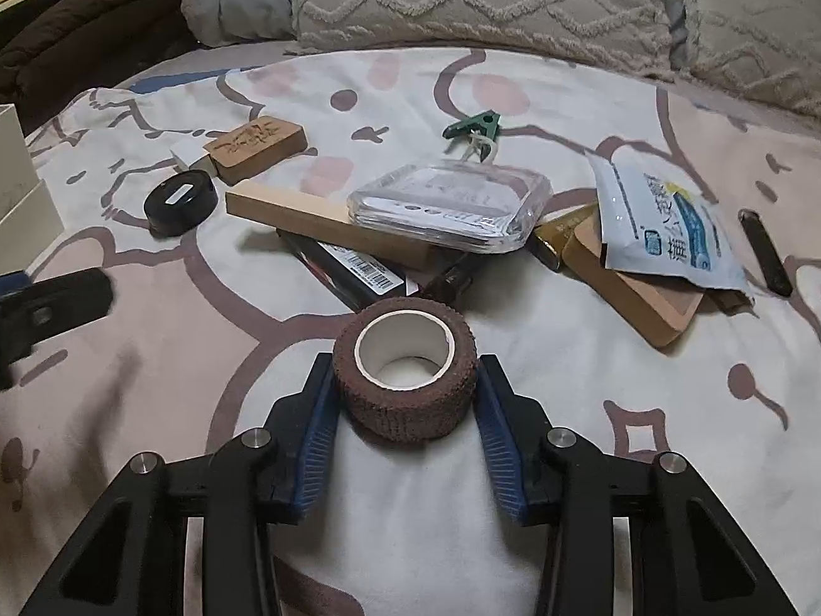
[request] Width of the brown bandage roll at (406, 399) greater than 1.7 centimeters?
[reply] yes
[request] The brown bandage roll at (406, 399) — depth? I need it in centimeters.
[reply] approx. 9.6 centimeters
